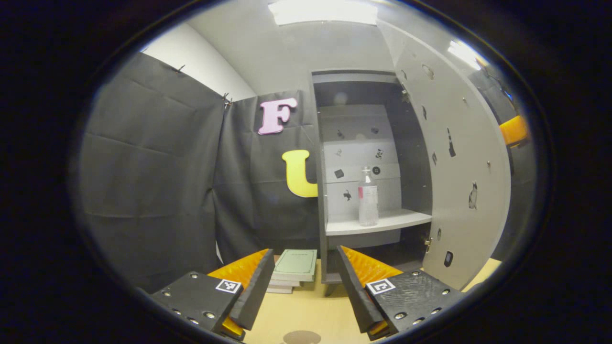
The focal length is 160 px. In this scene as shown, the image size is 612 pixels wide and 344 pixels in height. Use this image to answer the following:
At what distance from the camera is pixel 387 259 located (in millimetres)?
459

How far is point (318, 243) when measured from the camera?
0.812 m

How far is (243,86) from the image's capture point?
2.149 metres

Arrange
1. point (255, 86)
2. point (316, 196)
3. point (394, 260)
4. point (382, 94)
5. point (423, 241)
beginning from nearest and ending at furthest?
point (423, 241) → point (394, 260) → point (382, 94) → point (316, 196) → point (255, 86)

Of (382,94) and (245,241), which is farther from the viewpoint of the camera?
(245,241)

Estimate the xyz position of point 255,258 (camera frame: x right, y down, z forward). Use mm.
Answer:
(-48, 91, 118)

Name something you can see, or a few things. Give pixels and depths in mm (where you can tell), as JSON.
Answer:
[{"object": "cabinet", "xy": [330, 157], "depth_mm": 744}, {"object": "bottle", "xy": [368, 197], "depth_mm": 432}, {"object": "table", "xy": [311, 310]}]

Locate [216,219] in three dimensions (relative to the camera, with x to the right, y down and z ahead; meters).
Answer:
(-0.637, 0.373, 0.917)

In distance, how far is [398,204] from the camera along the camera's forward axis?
25.21 inches

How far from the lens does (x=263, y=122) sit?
1.060 meters

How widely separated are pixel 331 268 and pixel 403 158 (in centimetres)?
61.1

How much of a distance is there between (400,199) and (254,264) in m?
0.742

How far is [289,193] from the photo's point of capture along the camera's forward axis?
0.914 meters

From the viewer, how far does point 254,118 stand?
1072 mm

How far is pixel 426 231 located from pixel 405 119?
50.6cm

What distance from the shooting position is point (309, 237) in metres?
0.835

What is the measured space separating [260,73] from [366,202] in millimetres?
2823

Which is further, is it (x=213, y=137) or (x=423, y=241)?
(x=213, y=137)
